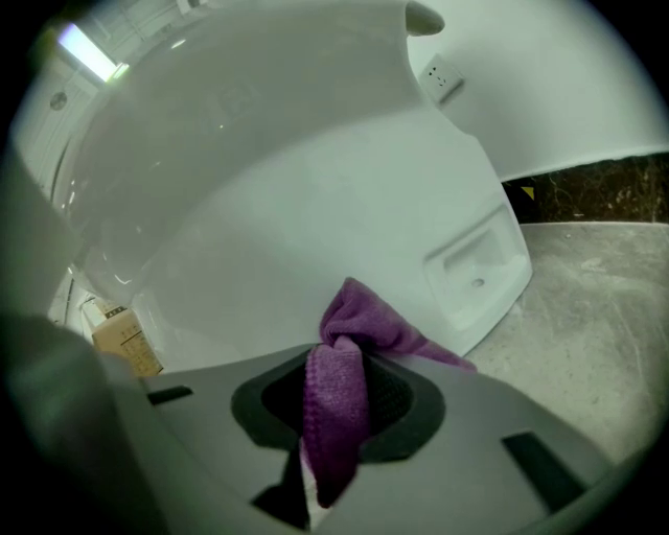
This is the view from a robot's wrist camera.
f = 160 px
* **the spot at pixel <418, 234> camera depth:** 144 mm
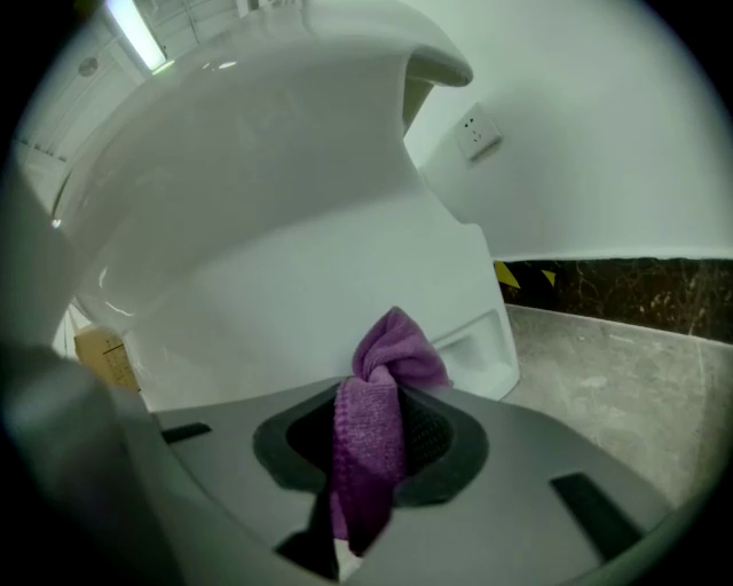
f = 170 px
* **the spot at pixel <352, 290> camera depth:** 134 mm
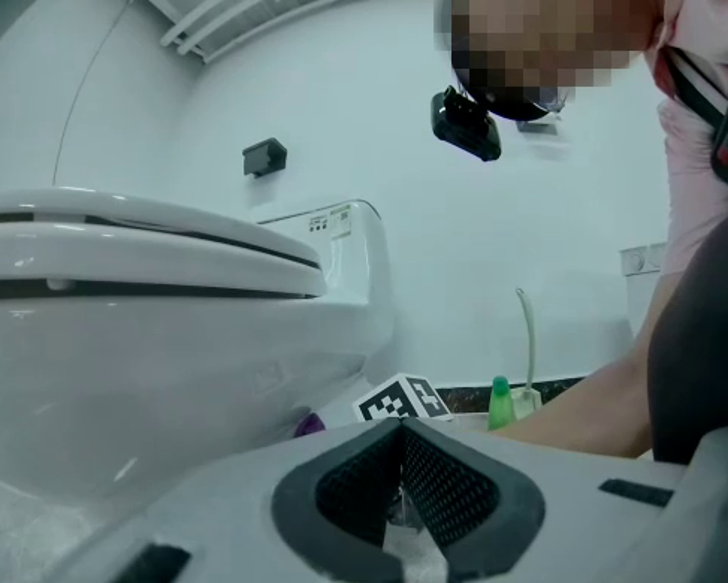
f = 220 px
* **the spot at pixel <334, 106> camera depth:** 888 mm
